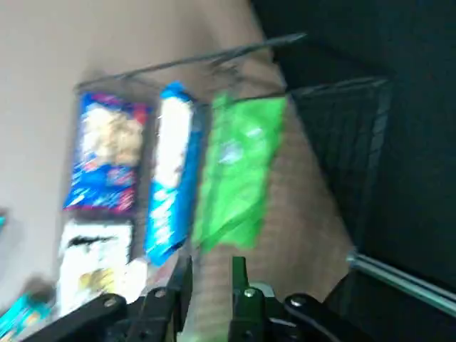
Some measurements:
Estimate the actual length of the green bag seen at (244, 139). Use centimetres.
10.5 centimetres
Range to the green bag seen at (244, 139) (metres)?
0.197 metres
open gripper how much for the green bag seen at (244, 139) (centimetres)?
4.6 centimetres
